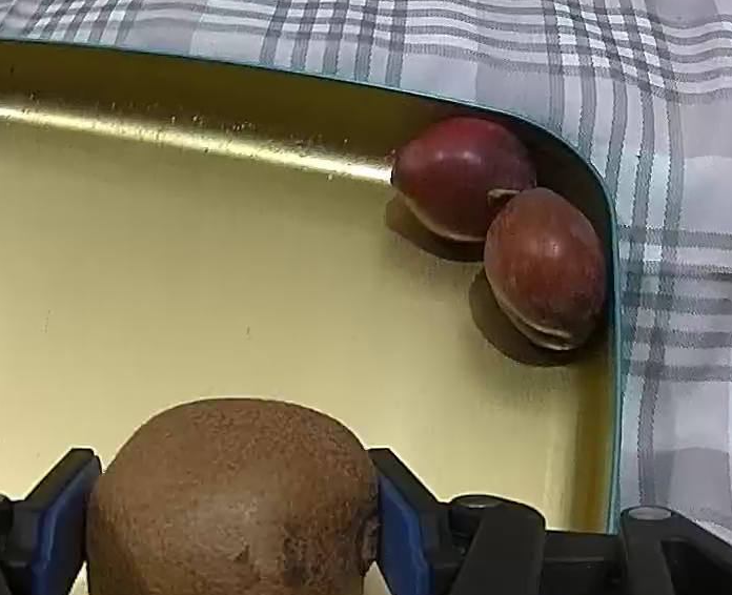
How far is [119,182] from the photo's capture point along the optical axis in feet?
0.819

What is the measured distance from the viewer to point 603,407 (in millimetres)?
191

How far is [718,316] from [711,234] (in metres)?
0.026

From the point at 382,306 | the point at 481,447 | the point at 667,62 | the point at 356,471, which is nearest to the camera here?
the point at 356,471

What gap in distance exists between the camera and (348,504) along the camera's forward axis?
4.48 inches

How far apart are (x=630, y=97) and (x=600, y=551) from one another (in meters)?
0.192

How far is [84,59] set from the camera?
247 millimetres

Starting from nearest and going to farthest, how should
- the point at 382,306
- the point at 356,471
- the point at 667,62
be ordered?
1. the point at 356,471
2. the point at 382,306
3. the point at 667,62

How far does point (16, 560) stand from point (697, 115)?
0.242m

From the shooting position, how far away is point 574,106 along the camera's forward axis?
24.7 cm

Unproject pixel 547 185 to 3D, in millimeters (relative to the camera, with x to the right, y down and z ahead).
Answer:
(58, -34, 241)

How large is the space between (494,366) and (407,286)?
0.118 ft

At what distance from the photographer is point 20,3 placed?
0.279m

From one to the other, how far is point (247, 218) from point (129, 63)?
6.8 centimetres

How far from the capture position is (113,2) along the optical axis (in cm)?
27.2

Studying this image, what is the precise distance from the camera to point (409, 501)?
0.110 metres

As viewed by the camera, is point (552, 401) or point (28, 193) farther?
point (28, 193)

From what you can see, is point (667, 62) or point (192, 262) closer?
point (192, 262)

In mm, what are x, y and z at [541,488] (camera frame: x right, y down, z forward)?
(48, 51, 204)

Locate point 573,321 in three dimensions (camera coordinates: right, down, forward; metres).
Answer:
(0.056, 0.006, 0.206)

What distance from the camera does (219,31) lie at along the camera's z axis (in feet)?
0.853

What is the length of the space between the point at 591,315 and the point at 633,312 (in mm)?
39
